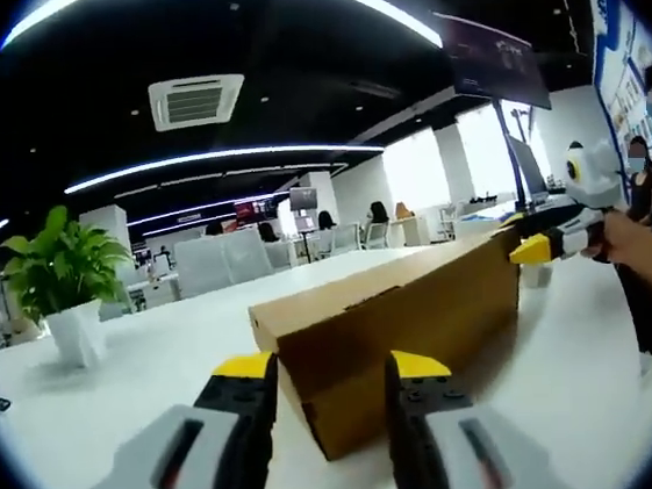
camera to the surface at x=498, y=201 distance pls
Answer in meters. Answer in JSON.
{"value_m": 3.632}
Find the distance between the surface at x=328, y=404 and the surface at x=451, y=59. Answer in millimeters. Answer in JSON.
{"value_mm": 949}
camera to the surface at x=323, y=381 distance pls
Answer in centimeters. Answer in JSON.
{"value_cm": 11.8}
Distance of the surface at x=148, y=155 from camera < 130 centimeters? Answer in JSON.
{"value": false}
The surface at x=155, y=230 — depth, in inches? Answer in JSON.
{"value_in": 189.1}
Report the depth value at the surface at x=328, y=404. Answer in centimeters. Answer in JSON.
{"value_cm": 12.0}
